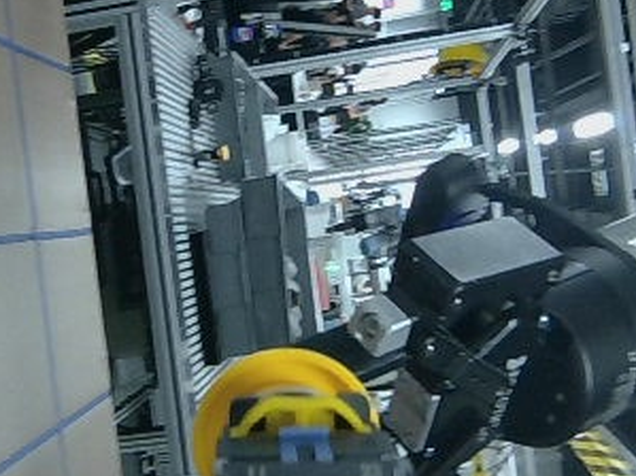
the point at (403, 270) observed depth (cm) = 34.6
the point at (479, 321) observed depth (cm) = 35.4
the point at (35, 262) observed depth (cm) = 118.9
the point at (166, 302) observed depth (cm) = 188.7
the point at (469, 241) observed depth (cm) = 35.8
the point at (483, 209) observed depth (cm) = 41.6
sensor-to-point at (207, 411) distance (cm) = 20.1
